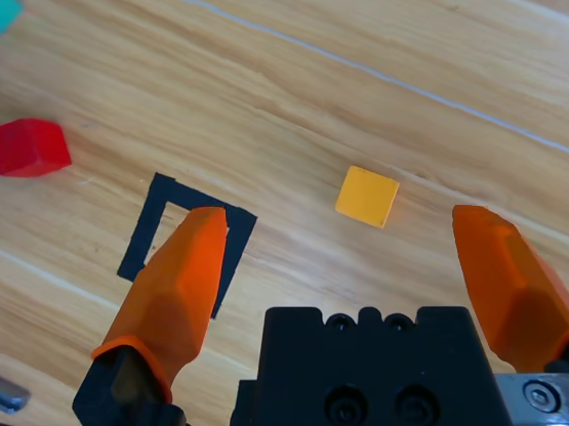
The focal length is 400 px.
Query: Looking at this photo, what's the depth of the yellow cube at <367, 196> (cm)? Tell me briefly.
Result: About 30.9 centimeters.
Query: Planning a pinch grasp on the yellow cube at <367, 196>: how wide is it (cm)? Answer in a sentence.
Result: It measures about 4.1 centimeters.
